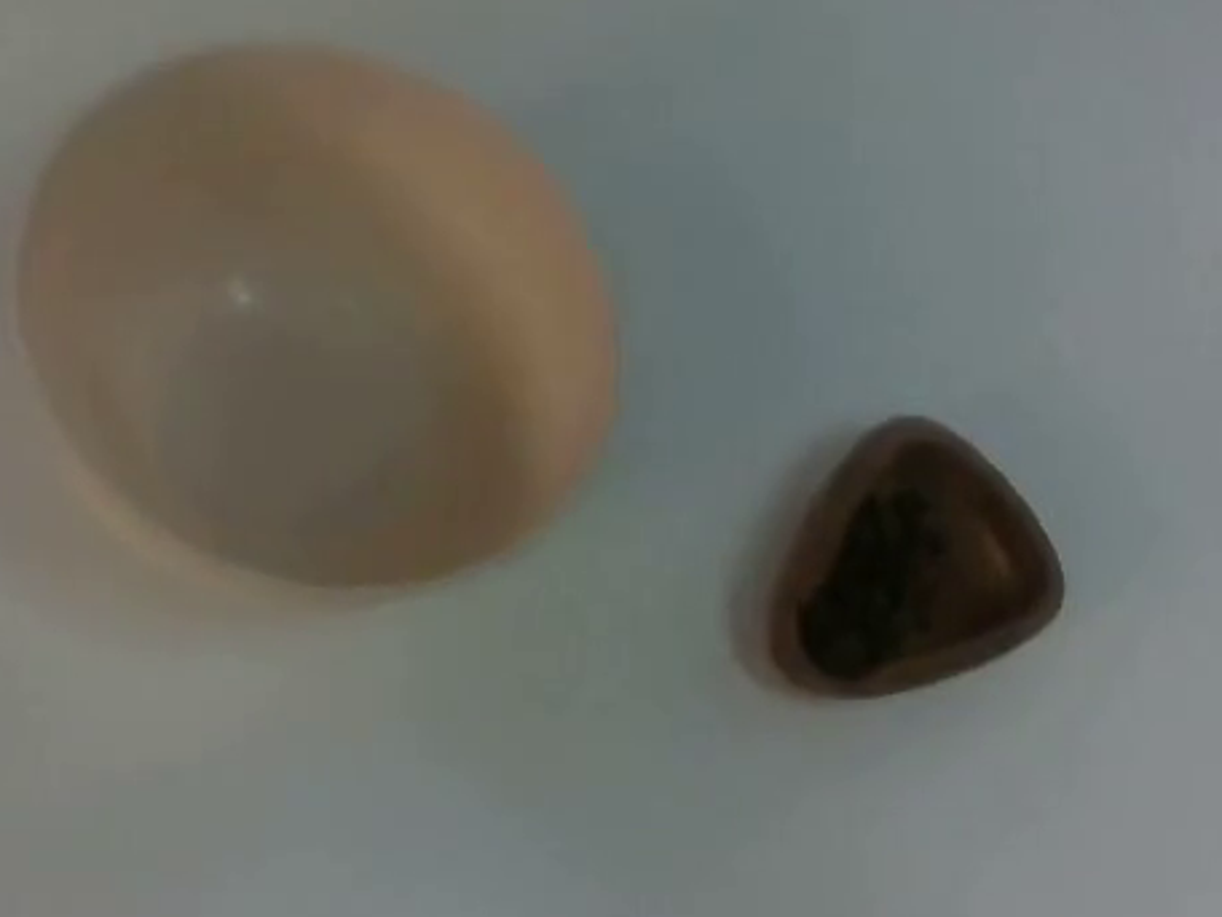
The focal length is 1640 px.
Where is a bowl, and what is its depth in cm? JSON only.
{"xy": [317, 315], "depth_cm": 46.8}
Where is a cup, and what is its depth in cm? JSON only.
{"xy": [912, 556], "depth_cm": 47.7}
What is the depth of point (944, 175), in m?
0.554
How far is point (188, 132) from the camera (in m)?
0.426
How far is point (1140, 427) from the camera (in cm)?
53.8
